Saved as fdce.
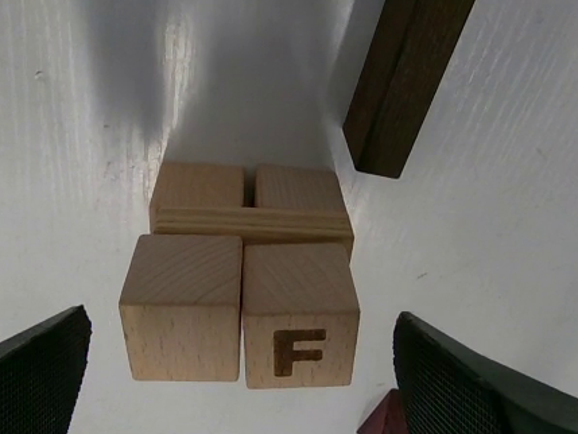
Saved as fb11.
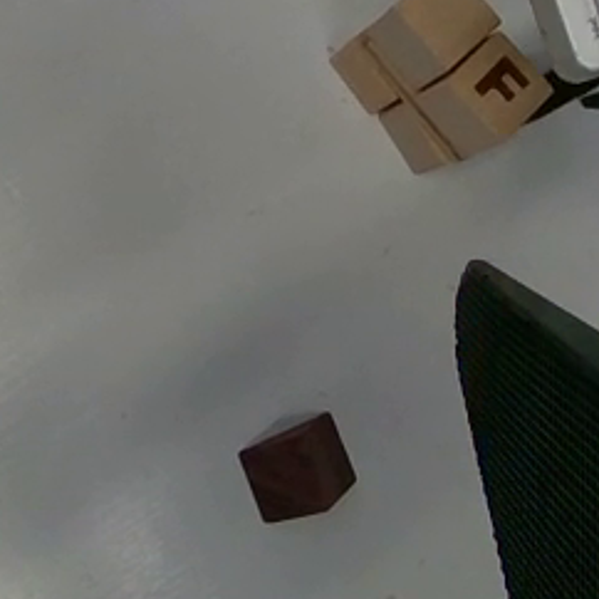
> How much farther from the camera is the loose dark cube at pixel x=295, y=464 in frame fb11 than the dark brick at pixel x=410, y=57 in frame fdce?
23.3 cm
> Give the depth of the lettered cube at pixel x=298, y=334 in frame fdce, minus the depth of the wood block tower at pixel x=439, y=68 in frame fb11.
-20.5 cm
